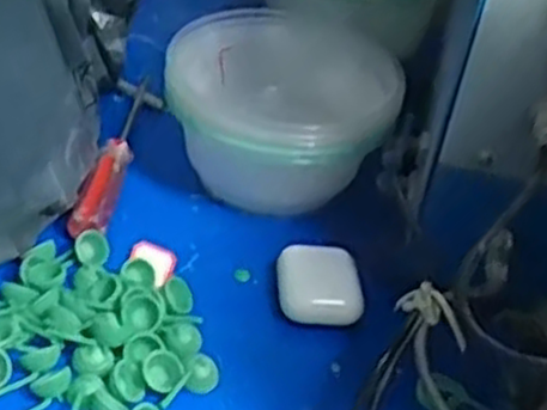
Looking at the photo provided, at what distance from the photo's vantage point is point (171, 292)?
0.484m

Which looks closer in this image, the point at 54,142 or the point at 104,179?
the point at 54,142

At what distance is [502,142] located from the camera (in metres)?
0.455

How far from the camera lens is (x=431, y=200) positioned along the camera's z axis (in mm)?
486

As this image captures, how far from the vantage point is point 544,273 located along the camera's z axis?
18.77 inches

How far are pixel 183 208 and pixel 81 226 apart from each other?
72 mm

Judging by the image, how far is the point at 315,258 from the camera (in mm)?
506

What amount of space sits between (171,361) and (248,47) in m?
0.236

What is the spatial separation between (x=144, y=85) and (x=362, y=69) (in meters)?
0.161

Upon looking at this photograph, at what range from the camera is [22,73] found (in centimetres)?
44.1

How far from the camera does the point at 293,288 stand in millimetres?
500

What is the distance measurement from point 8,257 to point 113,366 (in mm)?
95

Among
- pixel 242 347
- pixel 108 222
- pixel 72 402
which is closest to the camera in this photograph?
pixel 72 402

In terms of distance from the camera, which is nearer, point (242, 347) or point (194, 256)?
point (242, 347)

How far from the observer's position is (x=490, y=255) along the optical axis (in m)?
0.472

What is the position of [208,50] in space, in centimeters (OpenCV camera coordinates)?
(-4.0, -9.6, 58.9)

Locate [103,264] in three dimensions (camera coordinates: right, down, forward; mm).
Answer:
(-91, 32, 499)

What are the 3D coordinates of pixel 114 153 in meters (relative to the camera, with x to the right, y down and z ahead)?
(-0.096, -0.031, 0.564)

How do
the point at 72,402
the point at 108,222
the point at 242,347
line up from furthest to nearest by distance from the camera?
the point at 108,222 → the point at 242,347 → the point at 72,402

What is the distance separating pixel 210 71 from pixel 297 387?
221 millimetres

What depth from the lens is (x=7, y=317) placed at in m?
0.453

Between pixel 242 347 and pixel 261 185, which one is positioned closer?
pixel 242 347

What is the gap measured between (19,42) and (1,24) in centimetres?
2.0
